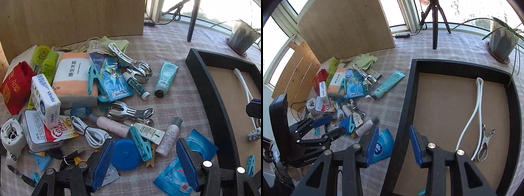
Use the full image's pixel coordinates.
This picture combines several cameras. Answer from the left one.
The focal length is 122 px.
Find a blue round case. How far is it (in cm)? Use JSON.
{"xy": [126, 155], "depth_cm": 16.7}
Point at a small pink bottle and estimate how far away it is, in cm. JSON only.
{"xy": [167, 140], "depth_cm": 17.9}
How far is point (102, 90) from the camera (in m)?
0.186
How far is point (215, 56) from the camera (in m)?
0.266
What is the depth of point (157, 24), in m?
0.356
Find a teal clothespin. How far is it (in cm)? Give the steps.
Position in the image: (140, 144)
Edges: (133, 125), (150, 159)
Apparent size = √((150 − 133)² + (159 − 125)²) = 38 px
Physical size ≈ 5.5 cm
Distance from the camera = focal length × physical size / apparent size = 122 × 5.5 / 38 = 17.7 cm
